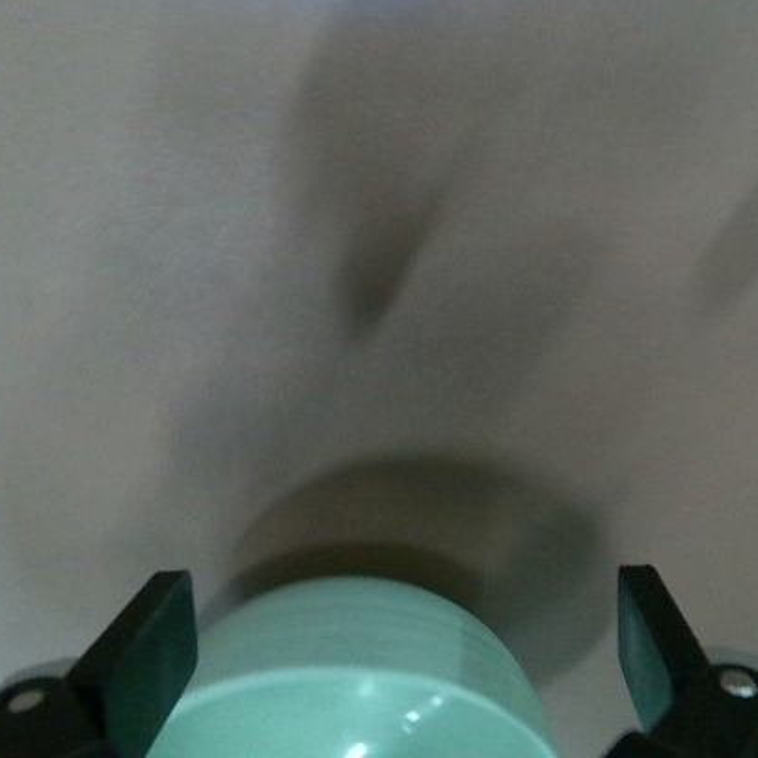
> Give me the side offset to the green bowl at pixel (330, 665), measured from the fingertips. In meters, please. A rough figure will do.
left: 0.02
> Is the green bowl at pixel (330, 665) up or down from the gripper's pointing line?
down
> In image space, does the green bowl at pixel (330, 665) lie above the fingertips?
no
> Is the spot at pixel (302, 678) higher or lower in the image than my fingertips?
lower
